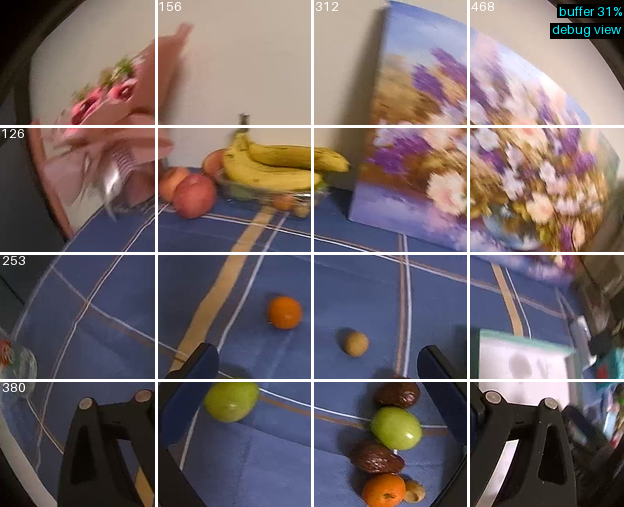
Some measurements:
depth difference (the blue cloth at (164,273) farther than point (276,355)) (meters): 0.046
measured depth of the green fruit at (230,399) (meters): 0.174
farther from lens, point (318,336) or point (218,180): point (218,180)
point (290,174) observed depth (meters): 0.346
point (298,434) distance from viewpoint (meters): 0.185
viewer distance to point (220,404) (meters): 0.169
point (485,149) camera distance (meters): 0.262
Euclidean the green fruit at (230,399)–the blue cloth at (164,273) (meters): 0.202
